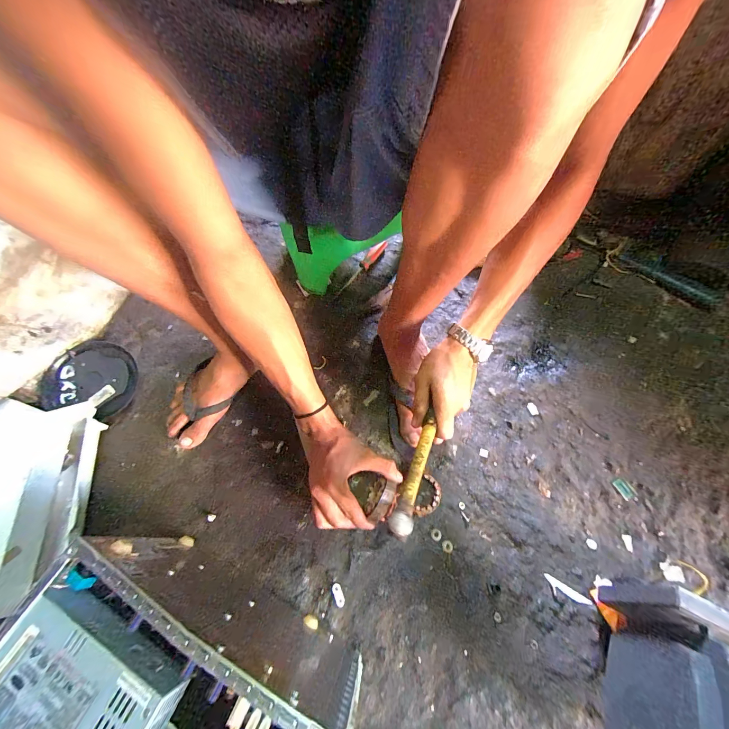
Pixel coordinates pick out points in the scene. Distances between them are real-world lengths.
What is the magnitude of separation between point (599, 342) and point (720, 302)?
22.0 cm

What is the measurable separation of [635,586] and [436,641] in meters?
0.26

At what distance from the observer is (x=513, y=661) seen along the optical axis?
0.37 metres

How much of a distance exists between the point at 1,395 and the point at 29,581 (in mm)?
302

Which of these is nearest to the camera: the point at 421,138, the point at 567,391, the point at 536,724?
the point at 421,138

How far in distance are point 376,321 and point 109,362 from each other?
50.6cm

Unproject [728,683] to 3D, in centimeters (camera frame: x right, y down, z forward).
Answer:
(30.6, 26.8, 26.0)

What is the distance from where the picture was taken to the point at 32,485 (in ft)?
1.39

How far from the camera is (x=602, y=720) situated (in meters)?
0.34

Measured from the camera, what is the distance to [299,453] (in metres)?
0.50

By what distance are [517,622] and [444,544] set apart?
4.68 inches

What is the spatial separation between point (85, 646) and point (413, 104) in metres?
0.48

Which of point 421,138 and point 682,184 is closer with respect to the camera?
point 421,138

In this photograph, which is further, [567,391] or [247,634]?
[567,391]

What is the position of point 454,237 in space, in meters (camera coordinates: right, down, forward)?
(0.078, -0.111, 0.270)

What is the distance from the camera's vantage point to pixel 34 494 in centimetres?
42.6

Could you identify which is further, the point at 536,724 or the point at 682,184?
the point at 682,184

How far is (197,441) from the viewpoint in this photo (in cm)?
50.5

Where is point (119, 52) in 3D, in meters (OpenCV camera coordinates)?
(-0.141, -0.181, 0.179)

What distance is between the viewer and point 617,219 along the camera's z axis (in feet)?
2.04

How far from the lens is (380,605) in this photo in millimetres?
408

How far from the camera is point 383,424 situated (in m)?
0.51

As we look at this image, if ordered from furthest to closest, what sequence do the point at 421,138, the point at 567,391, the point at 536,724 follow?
the point at 567,391 → the point at 536,724 → the point at 421,138
